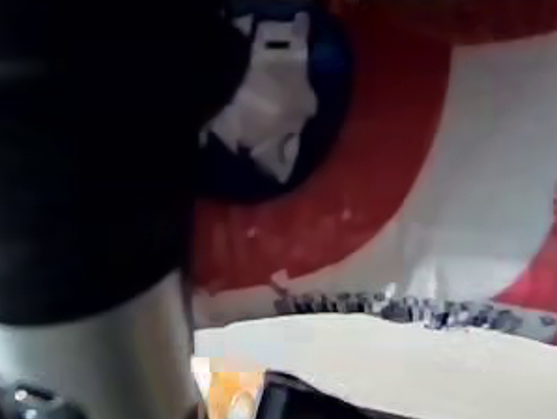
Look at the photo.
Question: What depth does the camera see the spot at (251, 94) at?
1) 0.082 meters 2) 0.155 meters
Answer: 1) 0.082 meters

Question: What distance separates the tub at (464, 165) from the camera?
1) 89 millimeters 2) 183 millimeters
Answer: 1) 89 millimeters

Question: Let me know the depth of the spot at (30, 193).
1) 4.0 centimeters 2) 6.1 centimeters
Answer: 2) 6.1 centimeters

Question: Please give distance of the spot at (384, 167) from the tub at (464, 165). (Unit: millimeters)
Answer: 13 millimeters

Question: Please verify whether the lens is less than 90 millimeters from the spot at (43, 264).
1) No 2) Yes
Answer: 2) Yes

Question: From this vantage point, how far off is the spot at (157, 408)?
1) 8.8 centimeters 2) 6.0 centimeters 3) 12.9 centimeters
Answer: 1) 8.8 centimeters

